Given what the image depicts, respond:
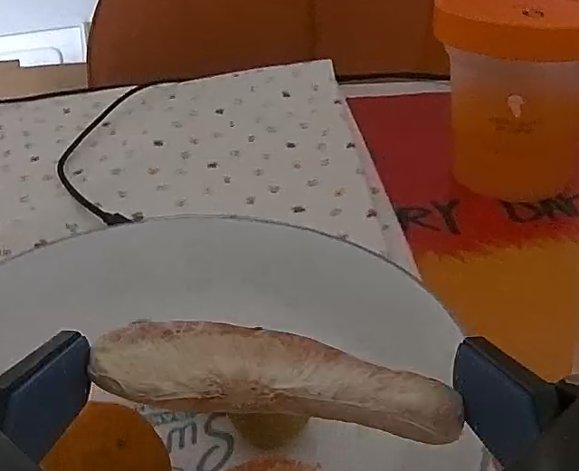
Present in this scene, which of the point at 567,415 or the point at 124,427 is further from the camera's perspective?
the point at 124,427

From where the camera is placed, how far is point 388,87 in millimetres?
534

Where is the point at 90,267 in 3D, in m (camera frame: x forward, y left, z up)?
(0.269, 0.081, -0.014)

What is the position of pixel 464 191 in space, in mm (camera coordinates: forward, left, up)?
(379, -100, 24)

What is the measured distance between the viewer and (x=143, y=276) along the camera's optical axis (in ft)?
0.892

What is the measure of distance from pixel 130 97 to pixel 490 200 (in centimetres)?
29.3

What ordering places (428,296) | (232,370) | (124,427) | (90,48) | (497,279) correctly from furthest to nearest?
(90,48)
(497,279)
(428,296)
(124,427)
(232,370)

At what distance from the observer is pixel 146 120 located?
0.469 meters

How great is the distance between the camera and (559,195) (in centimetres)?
36.9

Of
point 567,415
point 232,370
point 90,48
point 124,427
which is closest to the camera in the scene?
point 567,415

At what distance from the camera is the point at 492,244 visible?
33.2 cm

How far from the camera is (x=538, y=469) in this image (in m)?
0.070

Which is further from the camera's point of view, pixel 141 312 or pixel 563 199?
pixel 563 199

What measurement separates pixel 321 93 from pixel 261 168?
0.123m

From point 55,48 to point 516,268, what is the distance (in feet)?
5.121

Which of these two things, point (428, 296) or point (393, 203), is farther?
point (393, 203)

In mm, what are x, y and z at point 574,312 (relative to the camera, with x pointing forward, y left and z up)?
(280, -126, -36)

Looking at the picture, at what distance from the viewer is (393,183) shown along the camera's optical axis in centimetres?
39.1

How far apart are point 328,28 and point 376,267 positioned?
0.524m

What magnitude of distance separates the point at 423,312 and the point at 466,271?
97mm

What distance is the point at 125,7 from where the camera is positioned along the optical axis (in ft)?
2.122

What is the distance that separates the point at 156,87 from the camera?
20.84 inches

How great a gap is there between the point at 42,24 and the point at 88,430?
64.74 inches
